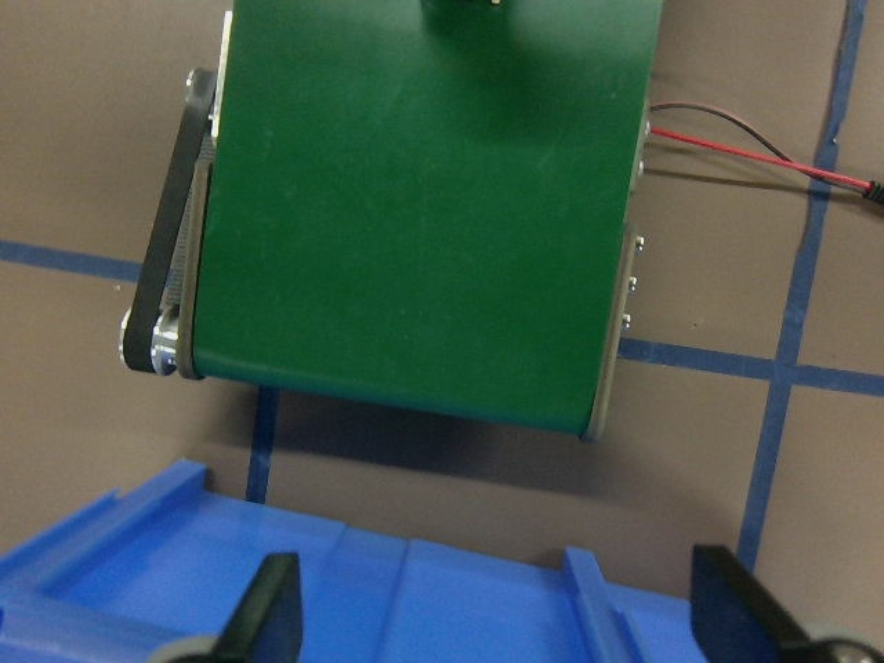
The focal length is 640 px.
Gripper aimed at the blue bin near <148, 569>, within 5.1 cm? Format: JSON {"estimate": false}
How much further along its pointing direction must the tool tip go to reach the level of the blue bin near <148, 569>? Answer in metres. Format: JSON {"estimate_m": 0.064}
